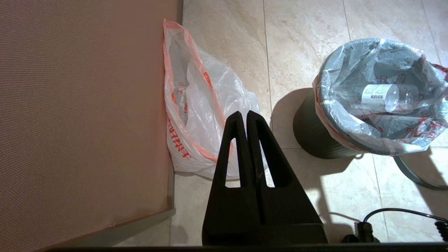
Q: Can you tell how far the black bin seen at 315,136 is from the camera? (in centimetres) Round it.
A: 58 cm
Q: As seen in the photo, which lies farther from the camera: the point at 322,188 or the new bag seen at 203,104?
A: the point at 322,188
Q: closer one? the point at 130,154 / the bottle seen at 382,96
A: the point at 130,154
Q: Determine whether the point at 435,148 is located at a distance greater than 30 cm from the camera.
A: yes
Q: Given 93 cm, is the point at 328,183 nearer the camera than that?
A: yes
Q: What's the depth to the point at 372,126? (in centimetres) Round it.
A: 54 cm
Q: Tell me how far into the scene the point at 28,132 sits, measured from the camera. (in centimetres) Round it.
A: 17 cm
